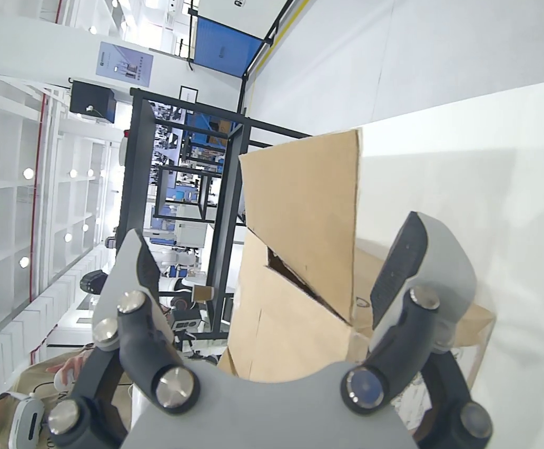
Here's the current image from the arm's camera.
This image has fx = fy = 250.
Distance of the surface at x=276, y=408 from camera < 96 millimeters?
yes
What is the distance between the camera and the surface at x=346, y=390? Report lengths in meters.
Somewhere near 0.059 meters.
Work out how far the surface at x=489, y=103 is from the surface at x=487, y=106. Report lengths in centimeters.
They're about 0.4 centimeters apart.
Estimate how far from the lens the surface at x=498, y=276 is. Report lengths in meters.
It's roughly 0.214 meters from the lens.
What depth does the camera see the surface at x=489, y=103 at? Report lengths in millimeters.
223 millimeters.
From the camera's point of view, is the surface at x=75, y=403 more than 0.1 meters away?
no
